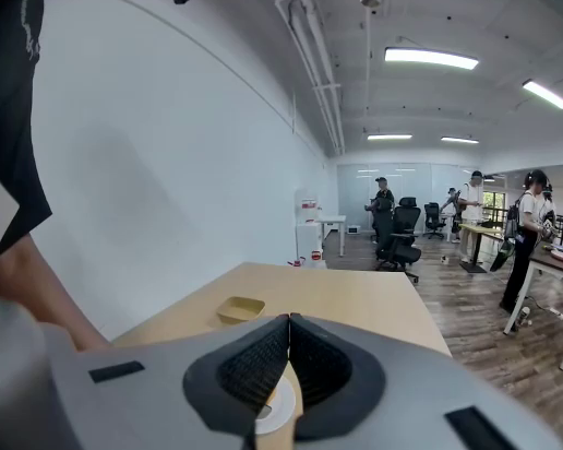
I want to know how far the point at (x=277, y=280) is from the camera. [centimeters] roughly 82.2 centimeters
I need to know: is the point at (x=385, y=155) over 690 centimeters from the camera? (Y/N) N
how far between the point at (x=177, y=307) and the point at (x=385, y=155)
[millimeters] roughly 5430 millimeters
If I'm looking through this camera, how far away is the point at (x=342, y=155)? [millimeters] roughly 4580 millimeters
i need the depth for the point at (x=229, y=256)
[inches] roughly 38.5 inches
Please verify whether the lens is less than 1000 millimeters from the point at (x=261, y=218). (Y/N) N
